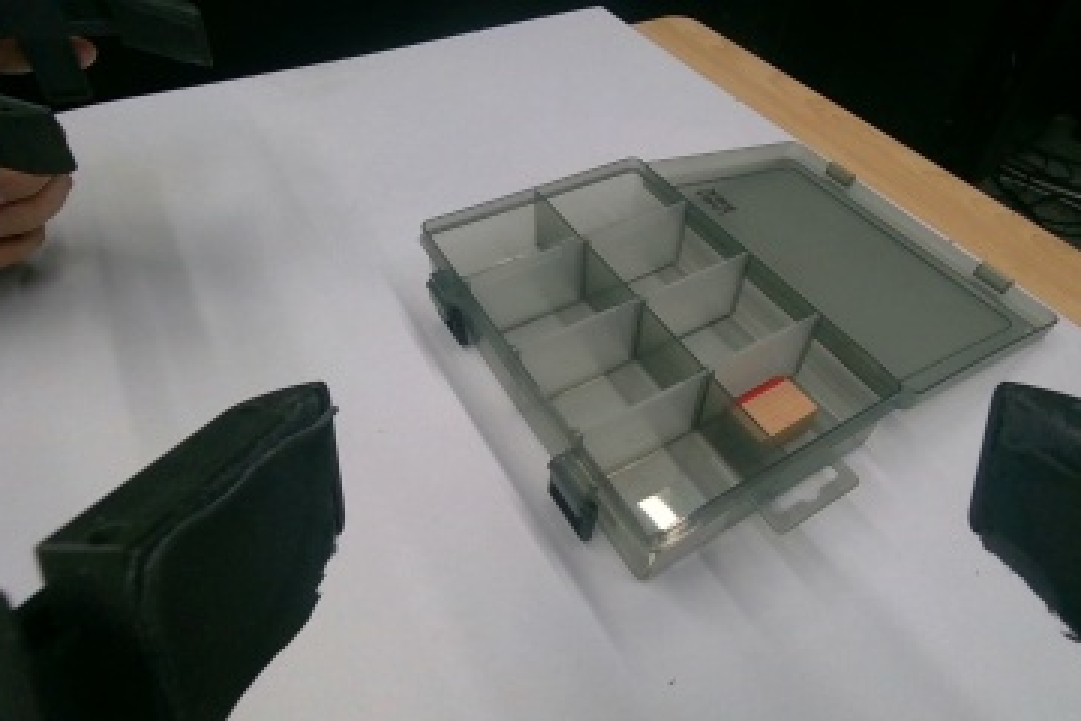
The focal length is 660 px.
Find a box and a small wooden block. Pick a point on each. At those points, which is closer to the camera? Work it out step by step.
Box: pixel (713, 235), depth ≈ 33.7 cm
Small wooden block: pixel (779, 407), depth ≈ 28.8 cm
Comparison: 28.8 < 33.7
Closer: small wooden block
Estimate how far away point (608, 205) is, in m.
0.38
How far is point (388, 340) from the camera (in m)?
0.32
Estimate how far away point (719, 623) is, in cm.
24.1
